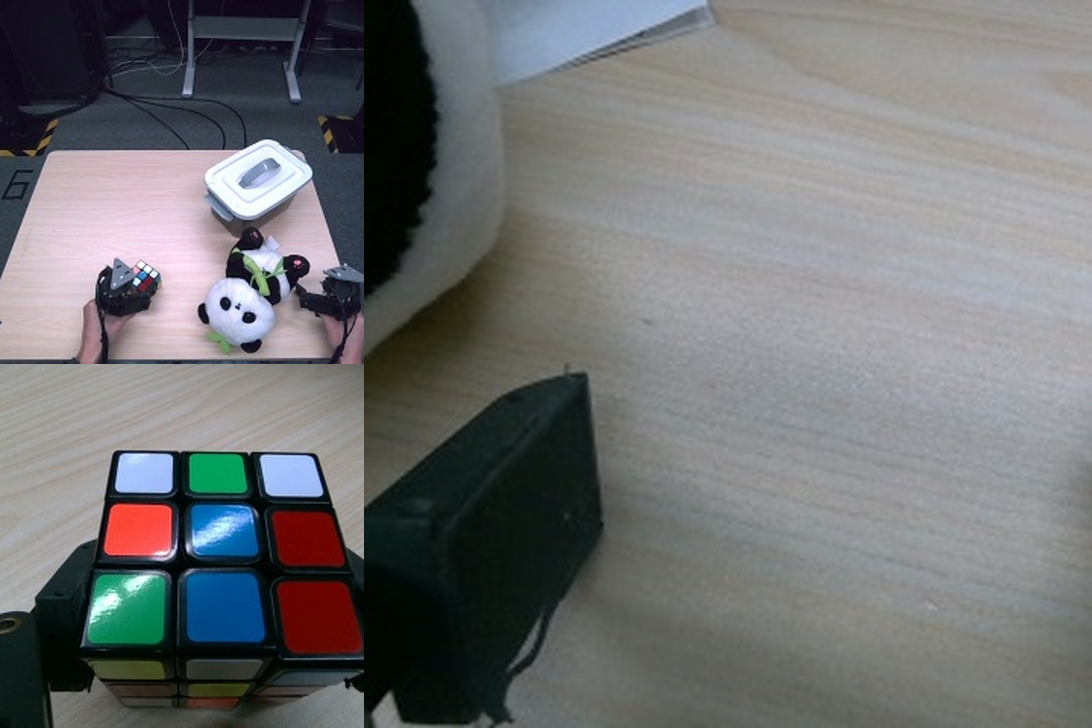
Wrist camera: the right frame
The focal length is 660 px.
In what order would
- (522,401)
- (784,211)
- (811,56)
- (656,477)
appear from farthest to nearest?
(811,56)
(784,211)
(656,477)
(522,401)

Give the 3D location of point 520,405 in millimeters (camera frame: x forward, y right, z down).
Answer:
(81, -24, 5)

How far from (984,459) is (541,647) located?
0.236 feet

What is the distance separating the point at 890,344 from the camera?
114mm

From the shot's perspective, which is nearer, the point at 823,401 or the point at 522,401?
the point at 522,401

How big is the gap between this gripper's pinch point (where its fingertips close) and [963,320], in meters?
0.024

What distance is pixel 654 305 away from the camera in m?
0.123

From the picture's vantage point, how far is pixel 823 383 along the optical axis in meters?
0.112

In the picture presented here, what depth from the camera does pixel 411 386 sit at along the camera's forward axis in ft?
0.395

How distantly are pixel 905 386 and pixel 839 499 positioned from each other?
0.075 ft

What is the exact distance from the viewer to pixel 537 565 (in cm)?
7.4

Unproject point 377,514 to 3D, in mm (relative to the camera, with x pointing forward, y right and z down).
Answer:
(60, -30, 13)

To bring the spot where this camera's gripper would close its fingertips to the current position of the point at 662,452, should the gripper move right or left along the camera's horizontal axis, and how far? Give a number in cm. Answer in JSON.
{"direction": "left", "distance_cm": 3.3}

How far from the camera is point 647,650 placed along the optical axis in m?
0.095

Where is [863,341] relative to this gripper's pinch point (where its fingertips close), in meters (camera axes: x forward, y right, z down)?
(0.004, 0.001, -0.010)

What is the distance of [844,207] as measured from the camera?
5.11 inches

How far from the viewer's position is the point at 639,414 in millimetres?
113

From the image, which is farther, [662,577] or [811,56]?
[811,56]

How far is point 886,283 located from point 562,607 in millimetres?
76

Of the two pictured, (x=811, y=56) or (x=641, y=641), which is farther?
(x=811, y=56)

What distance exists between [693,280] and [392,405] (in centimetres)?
5.5

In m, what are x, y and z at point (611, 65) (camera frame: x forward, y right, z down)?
(0.157, -0.026, -0.069)

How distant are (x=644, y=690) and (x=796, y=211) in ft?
0.288

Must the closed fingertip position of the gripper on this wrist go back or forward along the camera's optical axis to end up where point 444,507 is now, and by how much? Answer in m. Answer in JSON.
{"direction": "back", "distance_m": 0.049}

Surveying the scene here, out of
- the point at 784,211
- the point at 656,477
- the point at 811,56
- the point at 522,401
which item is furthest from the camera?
the point at 811,56

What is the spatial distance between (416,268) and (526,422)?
0.048m

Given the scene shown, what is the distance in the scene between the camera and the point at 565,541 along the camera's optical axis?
0.081 metres
